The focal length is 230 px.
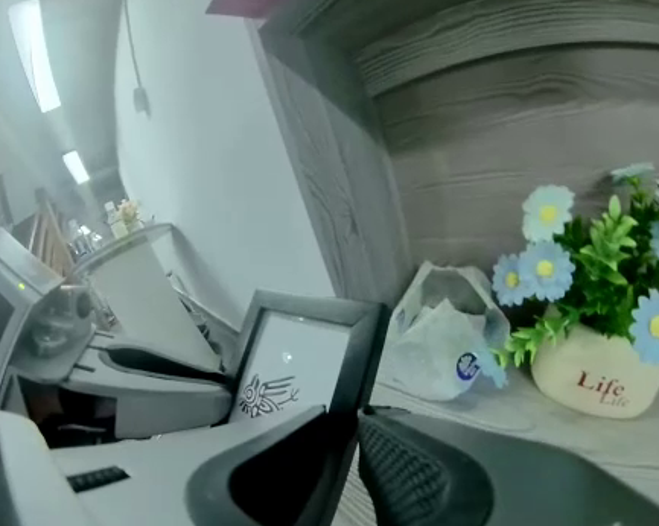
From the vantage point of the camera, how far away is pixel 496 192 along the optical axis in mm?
190

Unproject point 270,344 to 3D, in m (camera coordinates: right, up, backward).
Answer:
(-0.040, -0.054, -0.144)

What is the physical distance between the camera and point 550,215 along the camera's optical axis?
96 mm

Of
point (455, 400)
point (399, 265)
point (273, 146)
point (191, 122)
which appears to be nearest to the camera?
point (455, 400)

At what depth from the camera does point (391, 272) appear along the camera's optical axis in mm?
251

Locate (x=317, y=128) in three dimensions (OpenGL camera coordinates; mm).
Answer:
(-11, 110, -176)

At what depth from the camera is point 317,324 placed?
0.439 ft

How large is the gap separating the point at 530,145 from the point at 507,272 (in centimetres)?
12.4

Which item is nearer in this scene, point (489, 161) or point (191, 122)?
point (489, 161)

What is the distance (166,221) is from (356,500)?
1.672 m

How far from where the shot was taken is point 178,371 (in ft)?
0.462

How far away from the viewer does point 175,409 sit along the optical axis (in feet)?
0.322

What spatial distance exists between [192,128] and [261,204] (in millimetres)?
385

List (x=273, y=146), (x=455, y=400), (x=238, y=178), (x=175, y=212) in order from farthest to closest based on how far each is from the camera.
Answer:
(x=175, y=212) → (x=238, y=178) → (x=273, y=146) → (x=455, y=400)

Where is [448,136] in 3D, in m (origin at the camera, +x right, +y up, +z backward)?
(0.115, 0.129, -0.199)

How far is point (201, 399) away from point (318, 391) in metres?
0.071

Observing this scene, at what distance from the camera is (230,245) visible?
756 millimetres

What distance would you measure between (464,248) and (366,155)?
0.482 ft

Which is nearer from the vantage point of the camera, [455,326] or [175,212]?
[455,326]

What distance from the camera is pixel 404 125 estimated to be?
222mm

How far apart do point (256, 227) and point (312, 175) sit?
442 millimetres

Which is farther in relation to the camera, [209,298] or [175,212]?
[209,298]

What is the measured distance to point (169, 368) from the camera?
0.140 meters
